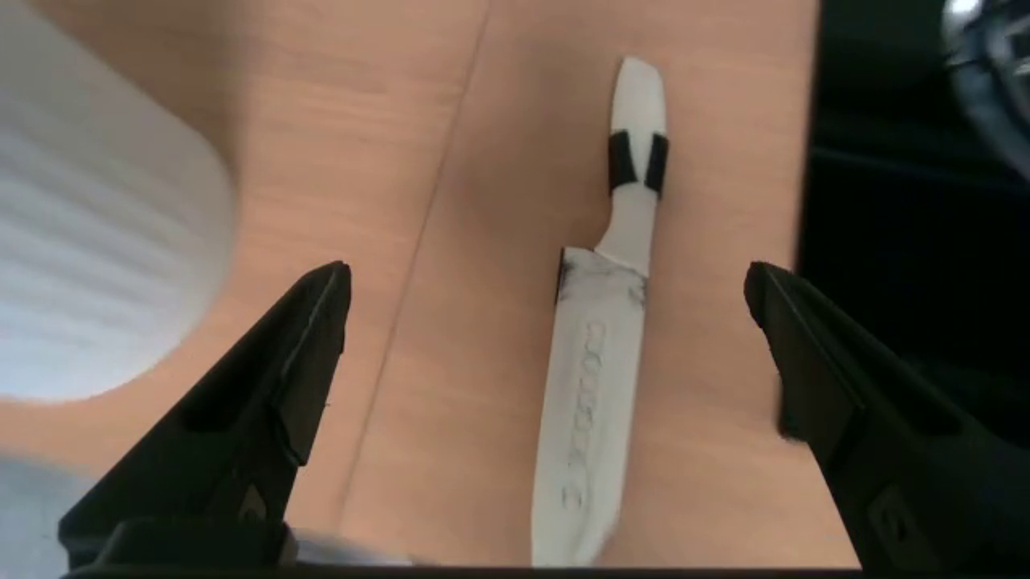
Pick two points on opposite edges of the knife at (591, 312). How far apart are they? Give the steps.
Actual span ≈ 4.4 cm
Endpoints: (557, 308), (642, 319)
Span in pixels = √((642 − 557)² + (319 − 308)²) = 86 px
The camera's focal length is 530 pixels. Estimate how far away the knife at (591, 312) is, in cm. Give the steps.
Distance = focal length × actual span ÷ span in pixels = 530 × 4.4 ÷ 86 = 27.1 cm
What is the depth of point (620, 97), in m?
0.30
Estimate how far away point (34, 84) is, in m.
0.19
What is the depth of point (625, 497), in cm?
24.6
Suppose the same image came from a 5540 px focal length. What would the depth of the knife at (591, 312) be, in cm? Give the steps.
Distance = focal length × actual span ÷ span in pixels = 5540 × 4.4 ÷ 86 = 283.4 cm
